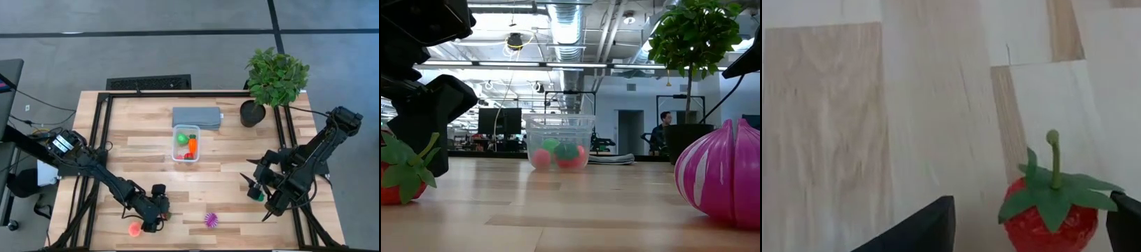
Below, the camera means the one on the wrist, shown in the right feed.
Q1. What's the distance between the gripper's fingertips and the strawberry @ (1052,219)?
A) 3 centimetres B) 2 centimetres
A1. B

